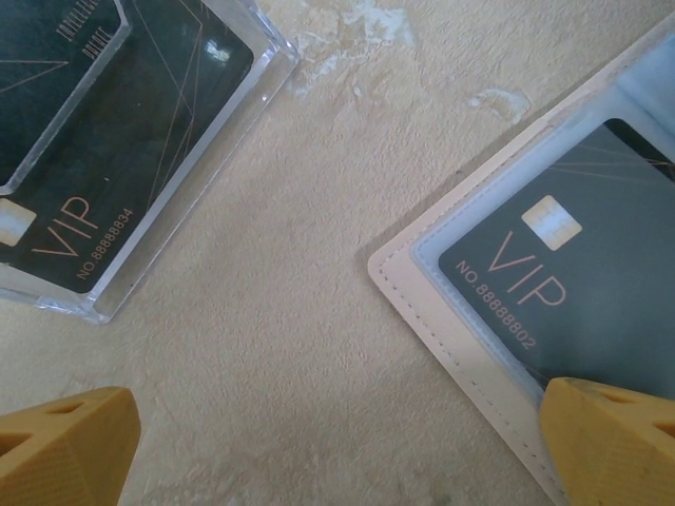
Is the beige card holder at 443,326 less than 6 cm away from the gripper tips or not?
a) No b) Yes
b

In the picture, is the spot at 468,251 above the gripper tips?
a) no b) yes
b

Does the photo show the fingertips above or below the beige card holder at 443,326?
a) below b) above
a

